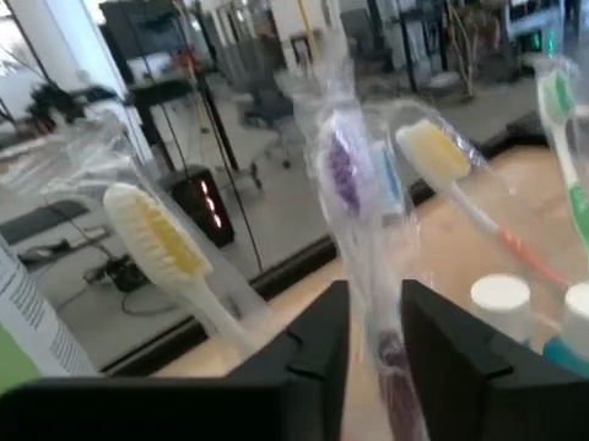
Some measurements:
Prompt: camera to the purple wrapped toothbrush at (351, 202) distance pls
Answer in centimeters. Round it. Write numbers in words.
Response: ten centimetres

Prompt: distance camera the spot at (117, 309)
Answer in centimeters. Round it. Write numbers in words.
Response: two hundred eighteen centimetres

Prompt: Farther one, the spot at (239, 175) or the spot at (171, 38)?
Response: the spot at (239, 175)

Prompt: Report the depth value at the spot at (469, 107). Answer in centimeters. Round it. Write numbers in words.
Response: three hundred fifty-eight centimetres

Prompt: What depth does the camera see the spot at (444, 222) at (centimeters)? Round it. Write numbers in words.
Response: thirty-nine centimetres

Prompt: What's the 3D distance the spot at (469, 107) to the purple wrapped toothbrush at (351, 202) (centimeters)? Round it. Write numbers in words.
Response: three hundred ninety-eight centimetres

